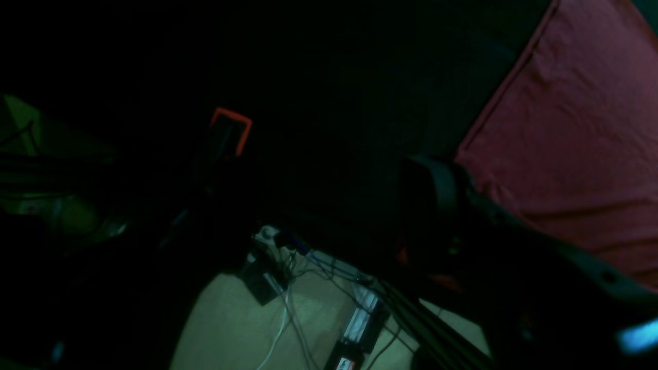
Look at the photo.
Q1. Depth estimate for the surface at 404,349, please.
A1. Around 104.1 centimeters.

Q2. Q: distance between the surface at 394,91 and the surface at 602,170?
A2. It comes to 23.3 centimeters.

Q3. Checking: how far is the surface at 516,105 from the surface at 565,224?
A3. The distance is about 12.5 centimeters.

Q4. How far away does the surface at 369,77 sit from the point where this was shot?
A4. About 23.2 centimeters from the camera.

Q5. How far is the surface at 394,91 from where the picture was taken?
A5. It's 23.7 centimeters away.

Q6. In three-dimensional space, how far apart are the surface at 369,77 and the surface at 536,70?
A6. I get 16.9 centimeters.

Q7. From this vantage point, how far off is the surface at 536,70?
A7. About 26.5 centimeters.

